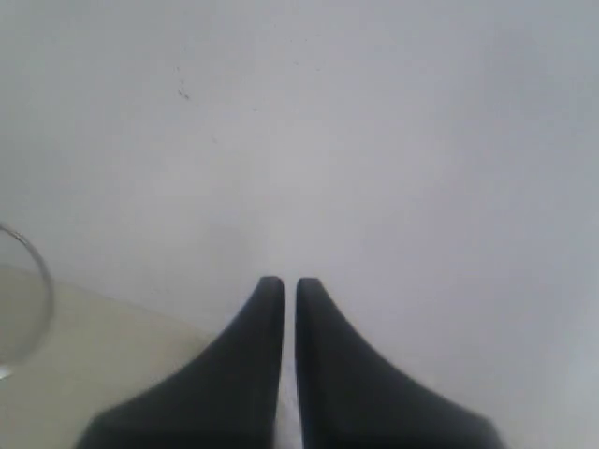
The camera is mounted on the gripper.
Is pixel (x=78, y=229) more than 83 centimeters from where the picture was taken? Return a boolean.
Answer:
false
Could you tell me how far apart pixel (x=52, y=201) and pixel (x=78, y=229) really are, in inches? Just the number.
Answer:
2
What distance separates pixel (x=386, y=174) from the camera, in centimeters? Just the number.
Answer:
66
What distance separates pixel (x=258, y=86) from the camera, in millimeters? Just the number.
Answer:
622
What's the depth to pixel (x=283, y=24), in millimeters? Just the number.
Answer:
602
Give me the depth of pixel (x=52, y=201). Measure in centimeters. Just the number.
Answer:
62
